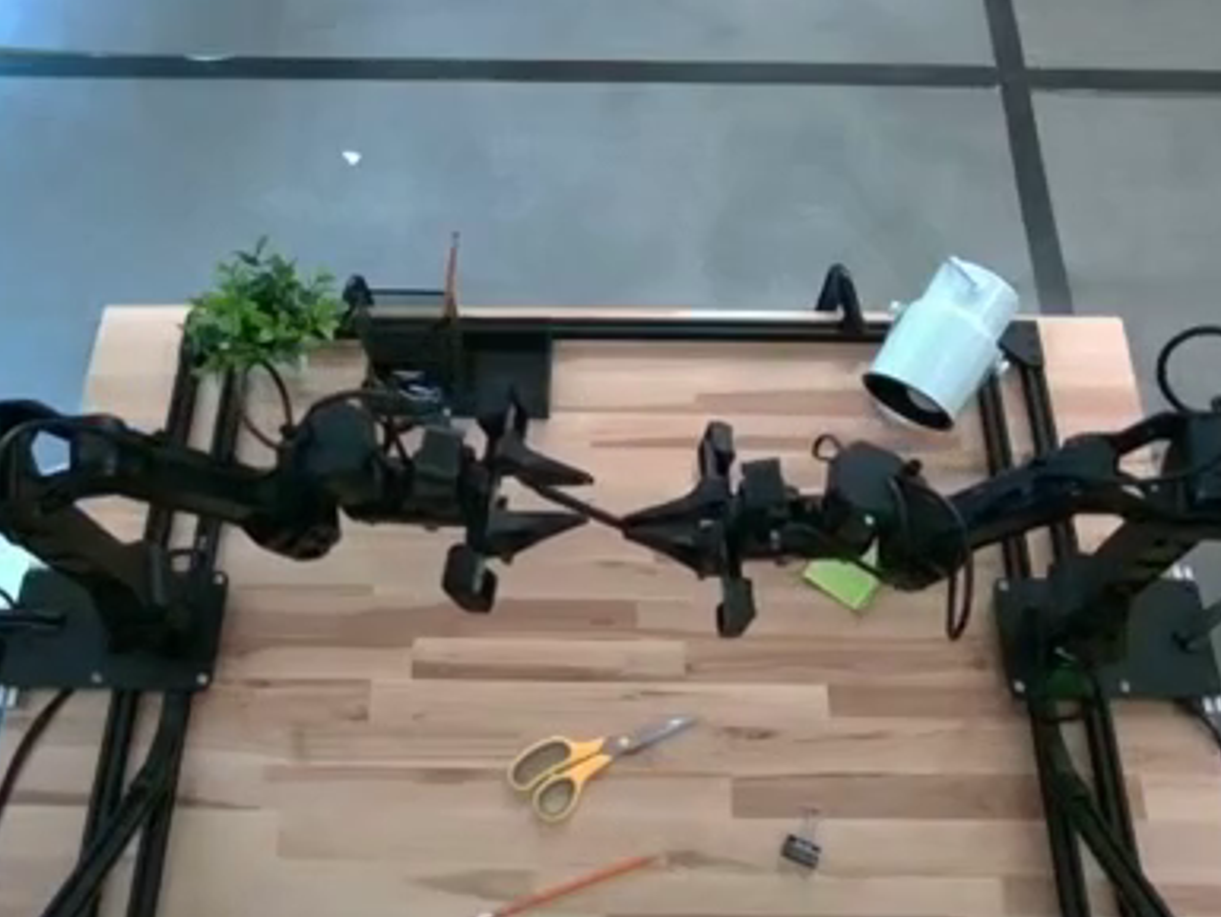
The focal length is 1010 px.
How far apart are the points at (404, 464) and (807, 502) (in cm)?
33.8
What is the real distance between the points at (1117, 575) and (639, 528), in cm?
39.4
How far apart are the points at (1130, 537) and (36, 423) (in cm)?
83.3
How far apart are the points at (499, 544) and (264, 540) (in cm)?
19.8
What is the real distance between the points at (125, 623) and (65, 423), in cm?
26.5
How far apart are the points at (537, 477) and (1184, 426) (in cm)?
47.9
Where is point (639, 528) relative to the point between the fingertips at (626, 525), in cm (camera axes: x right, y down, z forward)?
1.0, 0.2, -0.7
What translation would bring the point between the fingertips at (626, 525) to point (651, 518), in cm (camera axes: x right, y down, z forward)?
2.1, -0.5, -0.3
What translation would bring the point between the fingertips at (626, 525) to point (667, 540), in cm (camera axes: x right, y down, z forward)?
3.4, 1.3, -0.6
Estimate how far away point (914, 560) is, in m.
0.838
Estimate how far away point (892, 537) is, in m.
0.828
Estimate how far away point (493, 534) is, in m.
0.792
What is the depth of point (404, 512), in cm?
82.8
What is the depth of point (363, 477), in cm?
78.5
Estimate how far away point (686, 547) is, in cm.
85.9
